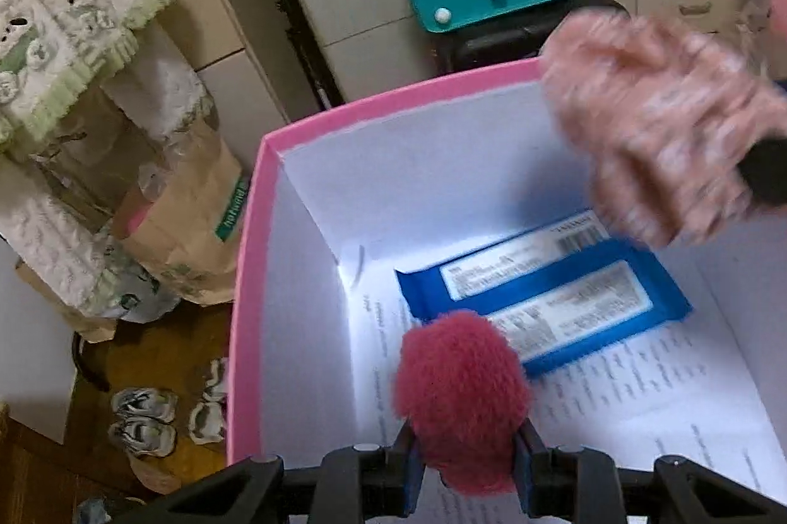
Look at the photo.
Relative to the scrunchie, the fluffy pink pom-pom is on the left in the image.
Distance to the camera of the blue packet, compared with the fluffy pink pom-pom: farther.
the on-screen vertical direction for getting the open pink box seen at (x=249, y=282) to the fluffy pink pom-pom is down
